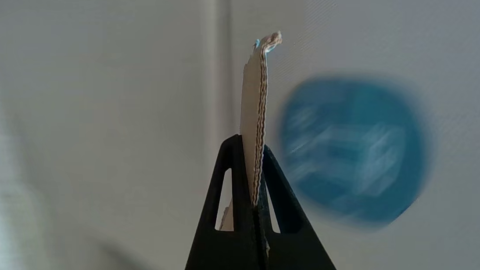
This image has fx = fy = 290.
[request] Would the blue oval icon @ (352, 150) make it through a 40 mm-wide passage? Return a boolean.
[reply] false
